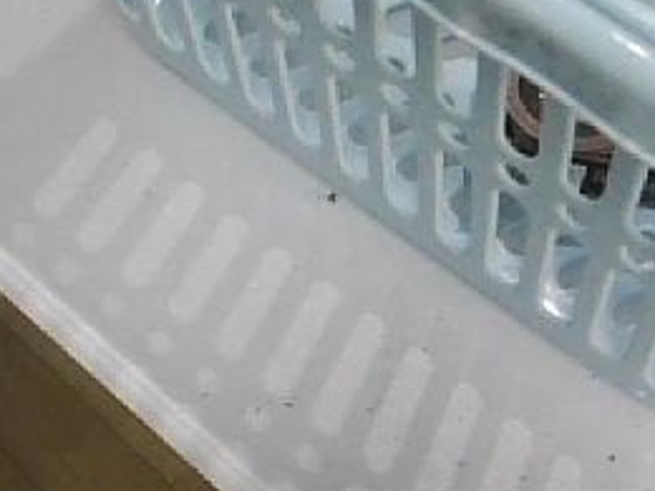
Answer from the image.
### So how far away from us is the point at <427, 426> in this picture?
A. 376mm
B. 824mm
A

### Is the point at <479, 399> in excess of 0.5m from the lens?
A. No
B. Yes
A

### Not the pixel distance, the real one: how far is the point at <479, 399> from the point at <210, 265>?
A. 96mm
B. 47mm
A

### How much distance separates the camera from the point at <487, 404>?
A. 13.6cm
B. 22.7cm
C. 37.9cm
C

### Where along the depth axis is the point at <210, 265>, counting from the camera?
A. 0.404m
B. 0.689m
A

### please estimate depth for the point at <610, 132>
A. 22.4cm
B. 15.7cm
A

